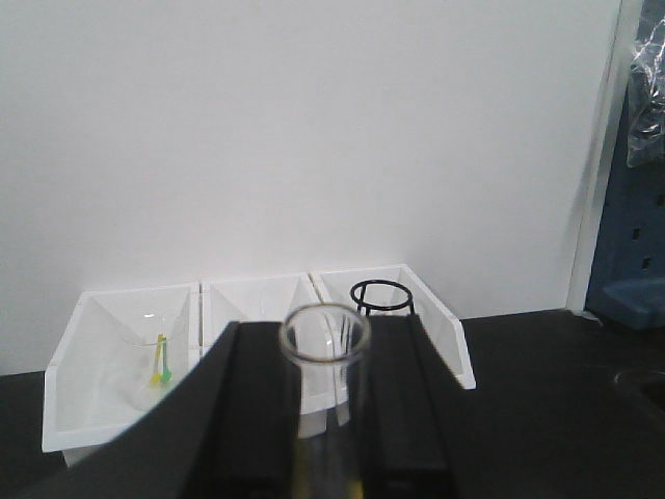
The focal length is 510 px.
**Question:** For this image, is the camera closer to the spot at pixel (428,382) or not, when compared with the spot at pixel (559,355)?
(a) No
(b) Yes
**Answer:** (b) Yes

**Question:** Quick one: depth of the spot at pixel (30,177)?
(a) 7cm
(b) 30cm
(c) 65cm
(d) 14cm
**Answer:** (c) 65cm

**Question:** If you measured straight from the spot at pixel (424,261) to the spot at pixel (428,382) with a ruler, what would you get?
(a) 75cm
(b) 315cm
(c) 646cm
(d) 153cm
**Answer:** (a) 75cm

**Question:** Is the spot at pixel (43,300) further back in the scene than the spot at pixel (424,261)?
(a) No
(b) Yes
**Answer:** (a) No

